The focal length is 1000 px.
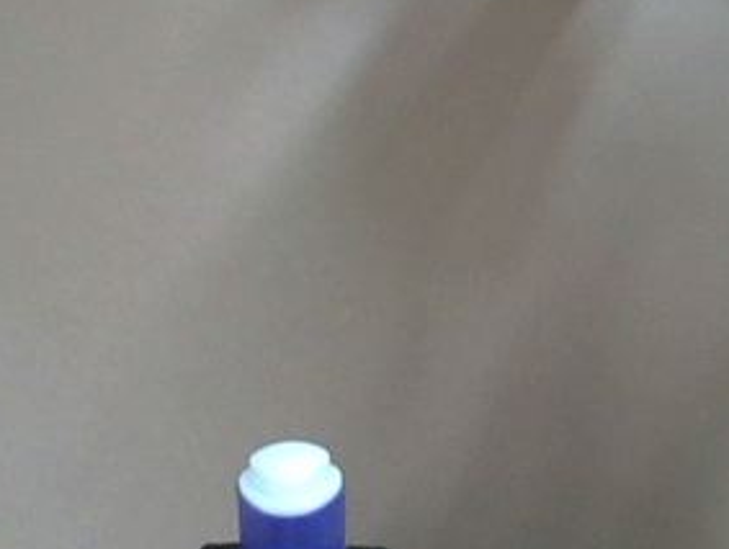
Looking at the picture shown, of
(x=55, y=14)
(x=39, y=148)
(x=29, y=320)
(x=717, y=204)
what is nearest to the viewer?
(x=29, y=320)

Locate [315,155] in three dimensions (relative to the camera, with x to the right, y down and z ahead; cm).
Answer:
(-1.9, -4.6, 38.1)

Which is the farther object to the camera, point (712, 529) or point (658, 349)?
point (658, 349)

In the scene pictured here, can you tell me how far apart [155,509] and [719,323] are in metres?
0.22

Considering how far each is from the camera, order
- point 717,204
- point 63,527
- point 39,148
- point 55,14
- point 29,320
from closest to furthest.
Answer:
point 63,527
point 29,320
point 39,148
point 55,14
point 717,204

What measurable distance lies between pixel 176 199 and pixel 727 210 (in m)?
0.22

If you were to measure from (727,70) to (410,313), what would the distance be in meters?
0.20

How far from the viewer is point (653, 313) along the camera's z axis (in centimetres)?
38.1

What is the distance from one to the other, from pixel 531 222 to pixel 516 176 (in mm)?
21

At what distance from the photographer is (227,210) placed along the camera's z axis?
364 mm

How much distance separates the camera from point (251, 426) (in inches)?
13.10

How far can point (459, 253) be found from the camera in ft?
1.23

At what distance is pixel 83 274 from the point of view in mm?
342

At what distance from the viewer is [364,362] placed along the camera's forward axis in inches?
13.79

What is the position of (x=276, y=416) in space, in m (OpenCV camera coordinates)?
(-0.029, 0.047, 0.336)

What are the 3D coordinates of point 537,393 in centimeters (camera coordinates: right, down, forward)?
(6.1, 4.2, 35.8)

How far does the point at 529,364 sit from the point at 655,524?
0.07 meters

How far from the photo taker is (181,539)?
314 millimetres

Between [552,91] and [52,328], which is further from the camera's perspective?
[552,91]

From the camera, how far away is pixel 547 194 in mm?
394

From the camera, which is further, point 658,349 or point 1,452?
point 658,349

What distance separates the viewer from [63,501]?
31.1 cm

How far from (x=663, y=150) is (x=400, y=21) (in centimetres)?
12.2
